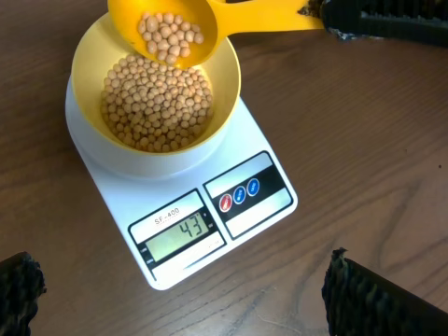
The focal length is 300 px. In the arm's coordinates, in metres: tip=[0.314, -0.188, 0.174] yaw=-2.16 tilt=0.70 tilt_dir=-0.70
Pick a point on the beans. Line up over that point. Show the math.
Beans: pixel (155, 111)
Where the gripper would land: (165, 255)
Error right in the image ≈ -0.011 m
Error up in the image ≈ 0.112 m
Image right, in the arm's axes = (cos(yaw), sin(yaw)) = (cos(-2.16), sin(-2.16)) = (-0.556, -0.831)
Image up, in the arm's axes = (-sin(yaw), cos(yaw)) = (0.831, -0.556)
Move = error right × image right + error up × image up = -0.011 × (-0.556, -0.831) + 0.112 × (0.831, -0.556) = (0.099, -0.053) m
Target = tip + move = (0.314, -0.188) + (0.099, -0.053) = (0.413, -0.241) m
Distance to move = √(0.099² + (-0.053)²) = 0.112 m
Lined up already (within 0.02 m)? 0.112 ≥ 0.02, so no
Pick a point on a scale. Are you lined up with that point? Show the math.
Scale: pixel (113, 202)
Where the gripper would land: (165, 255)
Error right in the image ≈ -0.043 m
Error up in the image ≈ 0.043 m
Image right, in the arm's axes = (cos(yaw), sin(yaw)) = (cos(-2.16), sin(-2.16)) = (-0.556, -0.831)
Image up, in the arm's axes = (-sin(yaw), cos(yaw)) = (0.831, -0.556)
Move = error right × image right + error up × image up = -0.043 × (-0.556, -0.831) + 0.043 × (0.831, -0.556) = (0.060, 0.012) m
Target = tip + move = (0.314, -0.188) + (0.060, 0.012) = (0.374, -0.176) m
Distance to move = √(0.060² + 0.012²) = 0.061 m
Lined up (within 0.02 m)? 0.061 ≥ 0.02, so no
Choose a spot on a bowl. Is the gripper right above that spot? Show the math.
Bowl: pixel (86, 79)
Where the gripper would land: (165, 255)
Error right in the image ≈ -0.062 m
Error up in the image ≈ 0.126 m
Image right, in the arm's axes = (cos(yaw), sin(yaw)) = (cos(-2.16), sin(-2.16)) = (-0.556, -0.831)
Image up, in the arm's axes = (-sin(yaw), cos(yaw)) = (0.831, -0.556)
Move = error right × image right + error up × image up = -0.062 × (-0.556, -0.831) + 0.126 × (0.831, -0.556) = (0.139, -0.019) m
Target = tip + move = (0.314, -0.188) + (0.139, -0.019) = (0.453, -0.207) m
Distance to move = √(0.139² + (-0.019)²) = 0.140 m
Lined up (within 0.02 m)? 0.140 ≥ 0.02, so no
